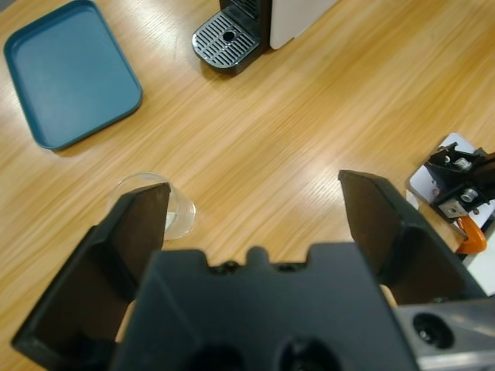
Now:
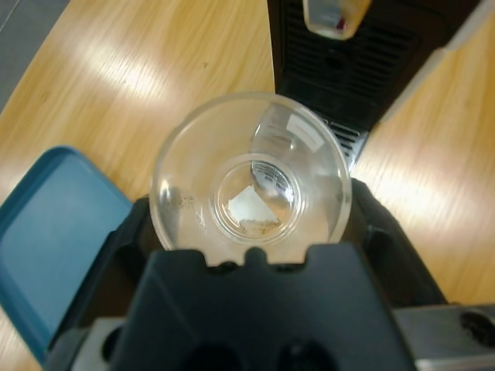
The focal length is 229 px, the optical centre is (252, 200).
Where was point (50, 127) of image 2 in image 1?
out of view
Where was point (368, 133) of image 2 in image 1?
[259, 44]
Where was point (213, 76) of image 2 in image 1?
out of view
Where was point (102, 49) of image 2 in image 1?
out of view
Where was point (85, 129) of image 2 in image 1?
out of view
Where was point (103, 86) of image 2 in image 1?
out of view
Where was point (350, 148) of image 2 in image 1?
[247, 48]
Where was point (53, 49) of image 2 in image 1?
out of view
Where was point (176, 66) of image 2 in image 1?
out of view
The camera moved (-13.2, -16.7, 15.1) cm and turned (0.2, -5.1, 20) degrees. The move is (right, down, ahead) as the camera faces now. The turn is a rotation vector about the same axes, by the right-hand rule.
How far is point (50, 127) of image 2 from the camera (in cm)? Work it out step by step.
Match in image 1: out of view, so can't triangulate
Estimated depth ≈ 26.5 cm
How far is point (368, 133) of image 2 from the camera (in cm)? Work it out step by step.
Match in image 1: (259, 44)
Lens distortion: small
Corrected for the turn = (259, 44) rotated by (-0.2, 5.1, -20) degrees = (226, 49)
Disparity in x = 226 − 368 = -142 px
Pixels from centre = 226 − 252 = -26 px
Depth = (focal length × move right − pixels from centre × move ahead) ÷ disparity = (229 × (-13.2) − (-26) × 15.1) ÷ (-142) = (-3022.8 − (-392.6)) ÷ (-142) = -2630.2 ÷ (-142) = 18.5 cm
